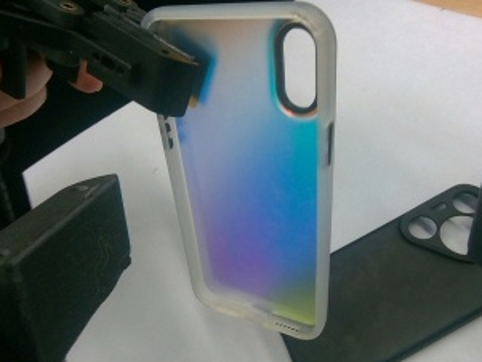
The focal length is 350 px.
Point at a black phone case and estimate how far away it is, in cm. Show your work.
Position in the image: (409, 292)
Edges: (363, 237), (422, 346)
Apparent span = sqrt((422 - 363)^2 + (346 - 237)^2) = 124 px
True span ≈ 7.4 cm
Depth = focal length * true span / apparent span = 350 * 7.4 / 124 = 20.9 cm
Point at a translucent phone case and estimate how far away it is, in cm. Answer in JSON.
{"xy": [249, 143], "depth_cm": 13.3}
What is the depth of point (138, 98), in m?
0.13
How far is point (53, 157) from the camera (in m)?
0.43
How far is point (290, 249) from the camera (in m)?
0.15
